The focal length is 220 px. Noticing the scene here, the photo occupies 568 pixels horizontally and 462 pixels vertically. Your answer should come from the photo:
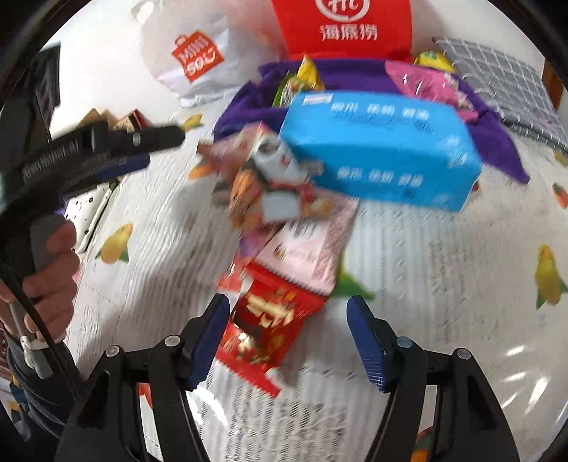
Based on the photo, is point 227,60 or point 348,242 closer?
point 348,242

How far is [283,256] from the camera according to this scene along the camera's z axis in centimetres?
14.6

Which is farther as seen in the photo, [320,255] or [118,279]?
[118,279]

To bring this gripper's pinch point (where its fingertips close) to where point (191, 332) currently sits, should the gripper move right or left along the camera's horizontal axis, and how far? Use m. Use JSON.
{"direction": "left", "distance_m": 0.040}

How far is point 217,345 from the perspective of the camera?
9.0 cm

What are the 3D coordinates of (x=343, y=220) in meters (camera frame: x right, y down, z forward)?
(0.040, -0.015, 0.156)

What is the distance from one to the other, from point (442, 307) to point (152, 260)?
0.253 m

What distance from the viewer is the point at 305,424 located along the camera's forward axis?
0.338ft

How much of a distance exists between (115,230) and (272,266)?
24.9 cm

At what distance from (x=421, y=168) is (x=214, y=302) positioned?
15.1 cm

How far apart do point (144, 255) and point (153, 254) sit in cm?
1.5

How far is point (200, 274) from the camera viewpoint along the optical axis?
168 millimetres

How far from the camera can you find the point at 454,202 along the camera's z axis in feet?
0.441

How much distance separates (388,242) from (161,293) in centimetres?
19.3

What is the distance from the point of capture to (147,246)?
0.204m

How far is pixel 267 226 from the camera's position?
0.152 m

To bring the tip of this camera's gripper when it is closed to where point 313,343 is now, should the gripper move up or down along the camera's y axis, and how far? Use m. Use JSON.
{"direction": "down", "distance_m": 0.028}

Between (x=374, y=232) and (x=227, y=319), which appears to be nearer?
(x=227, y=319)

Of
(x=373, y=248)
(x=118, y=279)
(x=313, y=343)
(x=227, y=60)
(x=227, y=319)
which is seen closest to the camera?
(x=227, y=319)

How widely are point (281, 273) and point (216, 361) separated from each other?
3.17 inches

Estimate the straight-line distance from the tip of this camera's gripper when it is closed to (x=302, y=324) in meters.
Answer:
0.017

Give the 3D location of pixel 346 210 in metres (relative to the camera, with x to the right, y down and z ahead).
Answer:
(0.044, -0.024, 0.161)

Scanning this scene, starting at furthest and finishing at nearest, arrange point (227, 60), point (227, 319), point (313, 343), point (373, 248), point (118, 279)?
point (227, 60)
point (118, 279)
point (373, 248)
point (313, 343)
point (227, 319)

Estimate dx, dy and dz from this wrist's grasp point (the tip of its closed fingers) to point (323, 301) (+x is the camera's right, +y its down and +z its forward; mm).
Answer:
(21, 1, 4)

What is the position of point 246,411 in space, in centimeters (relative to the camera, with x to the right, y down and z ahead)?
(-2.8, 11.3, 11.3)

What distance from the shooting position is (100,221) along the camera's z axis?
0.261 meters

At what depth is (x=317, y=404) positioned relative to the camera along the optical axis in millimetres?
109
